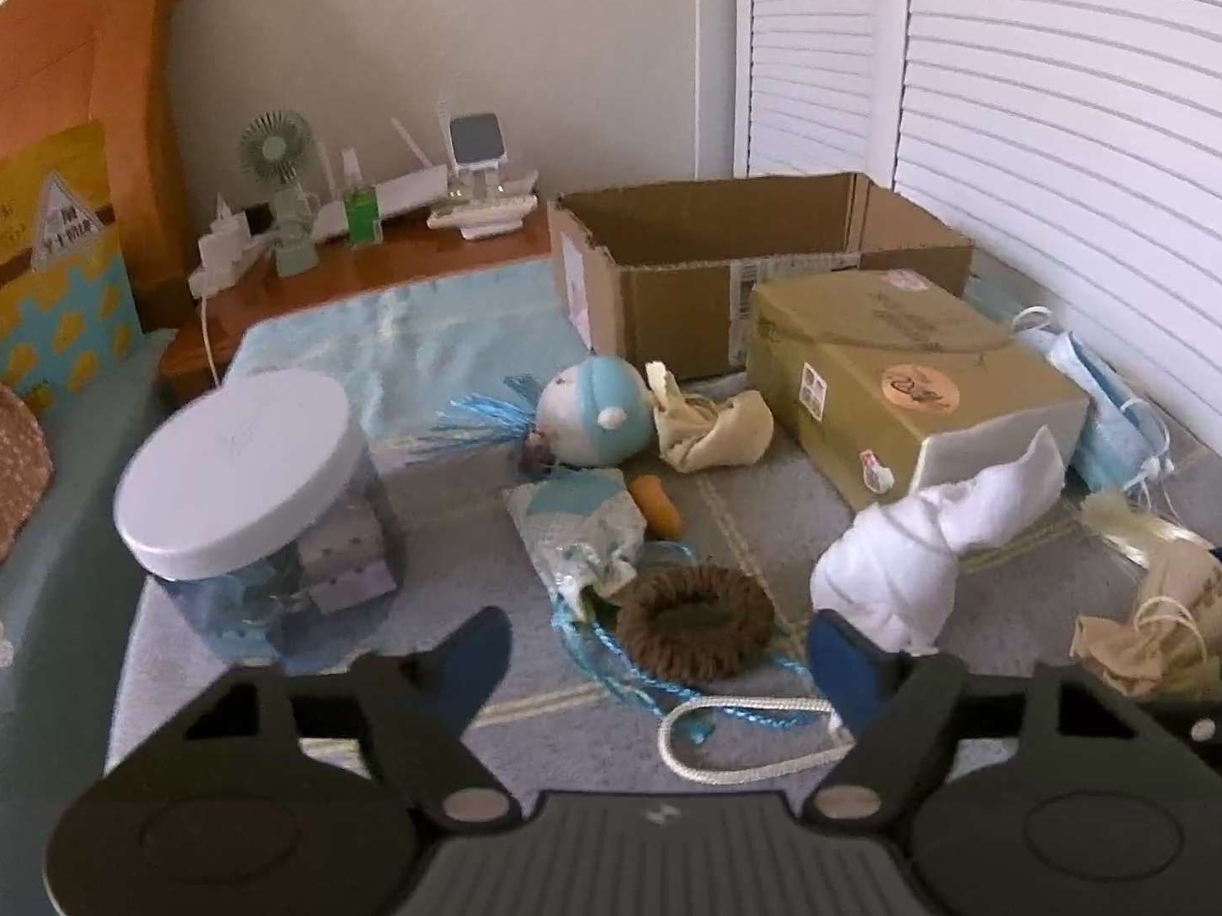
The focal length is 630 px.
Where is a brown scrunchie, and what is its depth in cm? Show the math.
Position in the image: (676, 643)
Opposite edges: (617, 625), (773, 625)
Size in the image = 773 − 617 = 156 px
Physical size ≈ 4.8 cm
Distance = focal length × physical size ÷ size in the image = 630 × 4.8 ÷ 156 = 19.4 cm
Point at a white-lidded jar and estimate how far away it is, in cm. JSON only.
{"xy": [257, 510], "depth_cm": 15.5}
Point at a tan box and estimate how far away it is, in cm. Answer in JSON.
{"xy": [657, 269], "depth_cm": 27.2}
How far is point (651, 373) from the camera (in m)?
0.241
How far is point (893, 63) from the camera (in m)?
0.479
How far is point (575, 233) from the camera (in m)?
0.311
